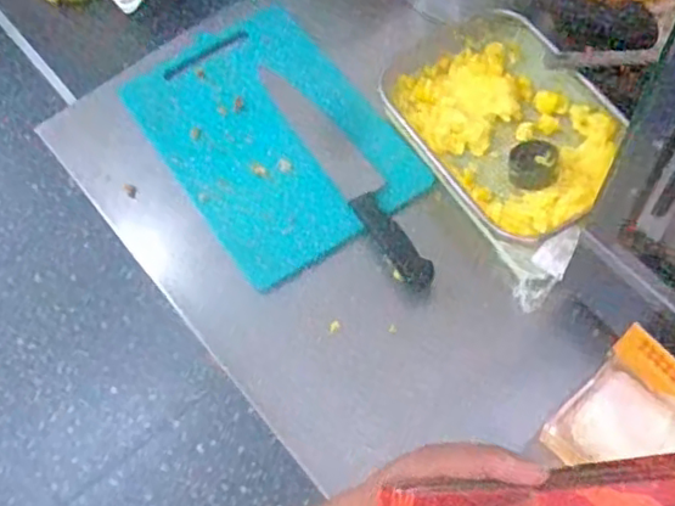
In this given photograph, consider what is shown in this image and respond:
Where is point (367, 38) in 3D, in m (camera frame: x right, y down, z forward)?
(0.038, -0.265, 0.938)

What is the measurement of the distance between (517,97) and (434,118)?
0.337 feet

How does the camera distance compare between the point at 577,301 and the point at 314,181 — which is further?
the point at 314,181

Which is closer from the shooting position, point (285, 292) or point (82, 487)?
point (285, 292)

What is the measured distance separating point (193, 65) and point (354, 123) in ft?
0.752

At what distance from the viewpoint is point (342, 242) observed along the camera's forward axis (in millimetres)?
840

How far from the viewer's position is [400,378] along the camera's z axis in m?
0.810

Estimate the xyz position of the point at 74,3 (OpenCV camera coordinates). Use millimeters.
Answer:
(-358, -340, 1043)

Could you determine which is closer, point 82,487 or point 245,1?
point 245,1

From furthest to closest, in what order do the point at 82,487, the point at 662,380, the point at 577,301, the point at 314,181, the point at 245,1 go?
the point at 82,487 > the point at 245,1 > the point at 314,181 > the point at 577,301 > the point at 662,380

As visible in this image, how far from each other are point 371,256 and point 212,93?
0.303 meters

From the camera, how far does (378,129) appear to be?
889mm

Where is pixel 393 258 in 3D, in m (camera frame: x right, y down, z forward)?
(0.062, 0.006, 0.823)

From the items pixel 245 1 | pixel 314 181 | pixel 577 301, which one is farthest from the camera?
pixel 245 1

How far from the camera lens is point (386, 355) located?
2.651 feet

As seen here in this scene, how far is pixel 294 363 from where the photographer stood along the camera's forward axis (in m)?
0.796

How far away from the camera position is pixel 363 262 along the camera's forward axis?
32.50 inches

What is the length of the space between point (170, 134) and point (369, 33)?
10.81 inches

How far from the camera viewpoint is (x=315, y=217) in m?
0.854

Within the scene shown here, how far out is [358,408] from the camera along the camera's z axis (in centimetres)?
79.7

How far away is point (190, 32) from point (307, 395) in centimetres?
49.9

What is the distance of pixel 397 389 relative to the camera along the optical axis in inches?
31.92

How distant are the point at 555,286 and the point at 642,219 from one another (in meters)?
0.184
